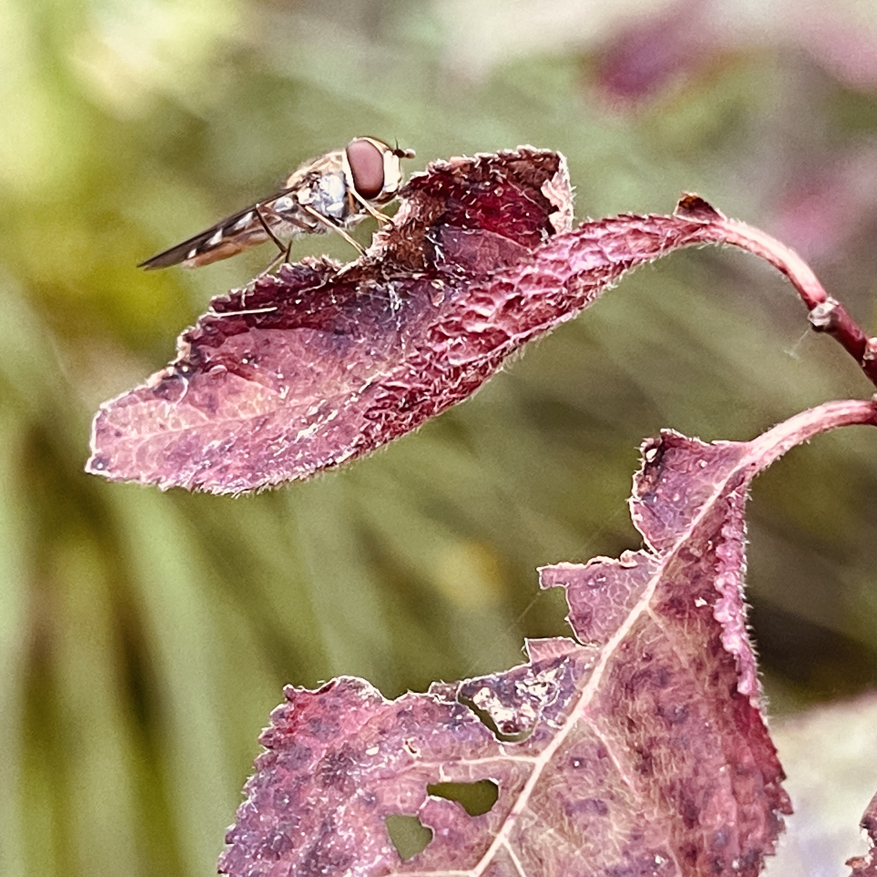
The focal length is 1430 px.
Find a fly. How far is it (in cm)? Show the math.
Location: (303, 205)
Endpoints: (138, 266), (411, 155)
Span in the image = √((411 − 138)² + (266 − 155)²) = 295 px
Physical span ≈ 1.1 cm
Depth = focal length × physical span ÷ span in the image = 1430 × 1.1 ÷ 295 = 5.3 cm
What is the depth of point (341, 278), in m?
0.043
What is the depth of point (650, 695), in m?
0.040
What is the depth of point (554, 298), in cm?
4.0
